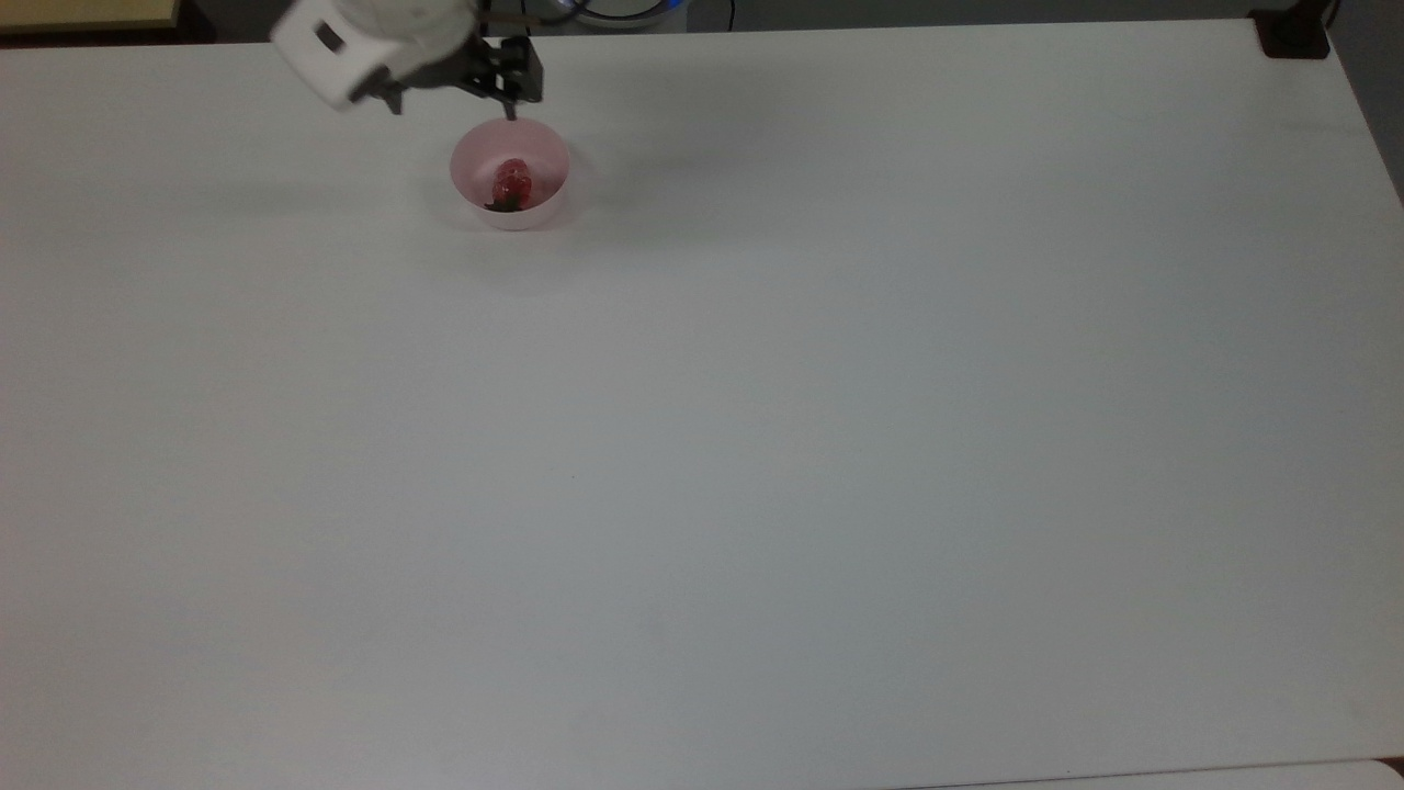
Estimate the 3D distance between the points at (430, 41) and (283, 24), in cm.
9.0
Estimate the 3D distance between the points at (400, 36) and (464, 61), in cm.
8.2
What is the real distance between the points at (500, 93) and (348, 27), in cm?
17.0
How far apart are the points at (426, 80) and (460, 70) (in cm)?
2.5
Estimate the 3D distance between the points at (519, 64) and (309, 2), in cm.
15.5
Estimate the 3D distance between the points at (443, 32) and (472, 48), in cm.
6.7
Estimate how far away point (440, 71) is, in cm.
67.2
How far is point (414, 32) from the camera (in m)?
0.598
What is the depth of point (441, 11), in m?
0.595
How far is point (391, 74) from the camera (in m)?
0.628
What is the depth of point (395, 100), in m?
0.790
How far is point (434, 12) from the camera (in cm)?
59.0
